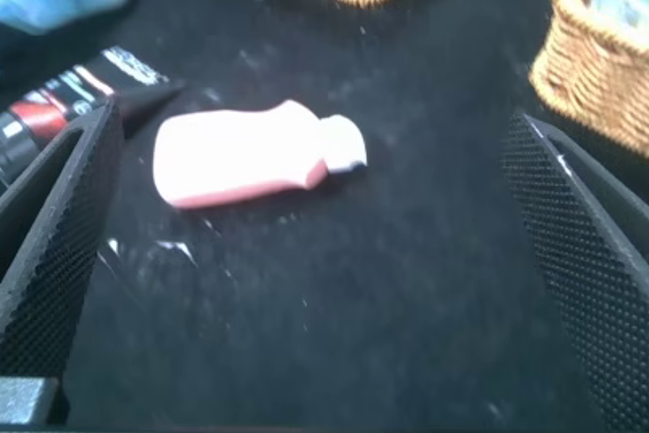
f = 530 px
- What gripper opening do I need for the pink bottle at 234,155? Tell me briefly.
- A grasp on the pink bottle at 234,155 requires a jaw opening of about 4.9 centimetres.
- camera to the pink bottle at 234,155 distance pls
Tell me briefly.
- The depth of the pink bottle at 234,155 is 28.7 centimetres.
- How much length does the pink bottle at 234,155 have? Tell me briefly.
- The longest measurement of the pink bottle at 234,155 is around 11.8 centimetres.
